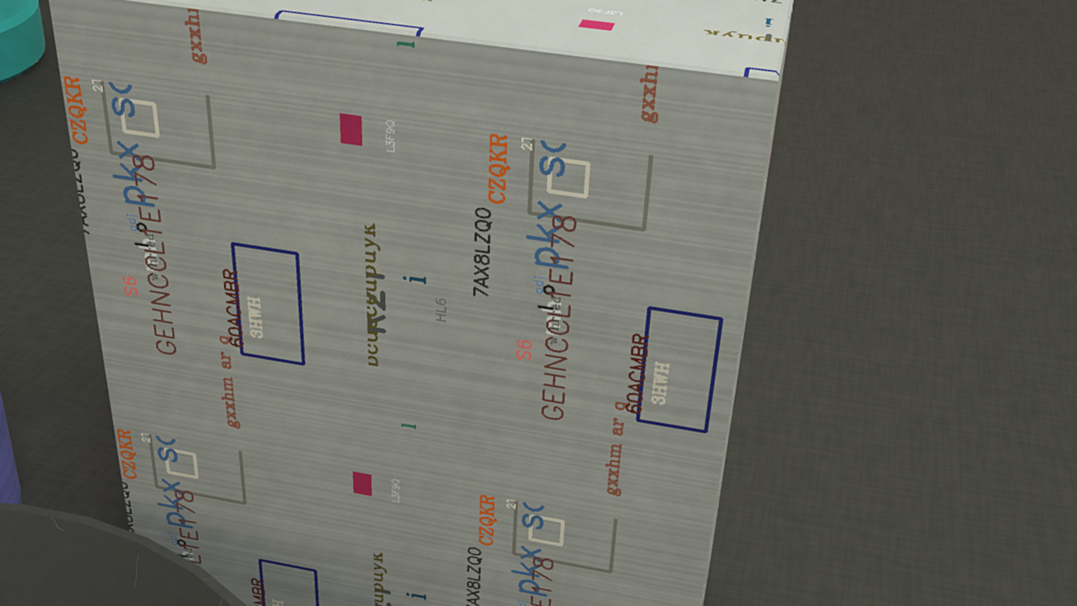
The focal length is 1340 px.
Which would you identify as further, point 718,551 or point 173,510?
point 718,551

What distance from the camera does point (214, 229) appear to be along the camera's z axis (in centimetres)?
34.4

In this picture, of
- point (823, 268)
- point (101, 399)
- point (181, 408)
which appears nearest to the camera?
point (181, 408)

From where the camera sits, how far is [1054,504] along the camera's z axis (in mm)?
486

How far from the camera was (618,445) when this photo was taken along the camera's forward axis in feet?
1.15

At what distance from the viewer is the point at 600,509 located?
363mm

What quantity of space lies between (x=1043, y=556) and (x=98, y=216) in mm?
330

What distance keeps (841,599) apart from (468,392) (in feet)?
0.54

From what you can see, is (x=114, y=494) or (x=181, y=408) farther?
(x=114, y=494)

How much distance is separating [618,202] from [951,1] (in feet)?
2.44

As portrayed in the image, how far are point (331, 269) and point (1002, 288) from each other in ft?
1.27

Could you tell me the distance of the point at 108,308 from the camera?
365 millimetres

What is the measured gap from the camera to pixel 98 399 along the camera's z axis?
0.52 meters

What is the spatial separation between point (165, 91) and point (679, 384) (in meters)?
0.15

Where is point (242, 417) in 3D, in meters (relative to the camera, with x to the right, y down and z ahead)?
(-0.083, 0.032, 0.374)

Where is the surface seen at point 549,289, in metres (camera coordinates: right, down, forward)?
(0.003, -0.003, 0.331)

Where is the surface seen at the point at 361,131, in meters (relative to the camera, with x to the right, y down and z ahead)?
(-0.042, -0.041, 0.320)

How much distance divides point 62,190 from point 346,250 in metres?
0.38

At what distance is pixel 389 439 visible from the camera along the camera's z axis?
0.37 meters

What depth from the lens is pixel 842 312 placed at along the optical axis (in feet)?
1.95

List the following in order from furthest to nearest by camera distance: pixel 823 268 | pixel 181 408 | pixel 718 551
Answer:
pixel 823 268
pixel 718 551
pixel 181 408

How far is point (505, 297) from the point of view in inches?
13.17

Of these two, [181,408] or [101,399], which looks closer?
[181,408]
